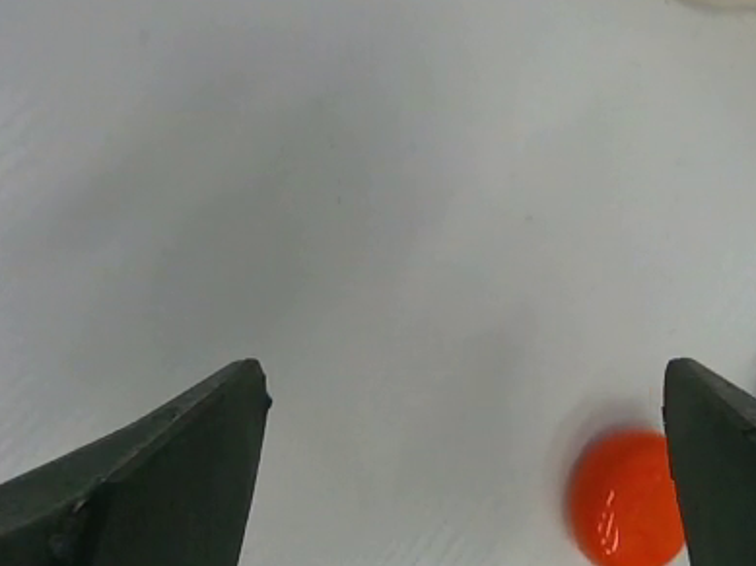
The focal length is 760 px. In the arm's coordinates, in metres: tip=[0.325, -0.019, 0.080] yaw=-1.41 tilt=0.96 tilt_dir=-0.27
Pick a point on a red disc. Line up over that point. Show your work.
Red disc: pixel (624, 500)
Going straight down, the gripper lands at: (337, 344)
Gap right in the picture ≈ 0.090 m
Gap up in the picture ≈ -0.054 m
Picture right, in the arm's axes = (cos(yaw), sin(yaw)) = (cos(-1.41), sin(-1.41)) = (0.160, -0.987)
Picture up, in the arm's axes = (-sin(yaw), cos(yaw)) = (0.987, 0.160)
Move = gap right × picture right + gap up × picture up = 0.090 × (0.160, -0.987) + (-0.054) × (0.987, 0.160) = (-0.039, -0.097) m
Target = tip + move = (0.325, -0.019) + (-0.039, -0.097) = (0.286, -0.116) m
Length of the move = √((-0.039)² + (-0.097)²) = 0.105 m
Already lined up (within 0.02 m)? 0.105 ≥ 0.02, so no
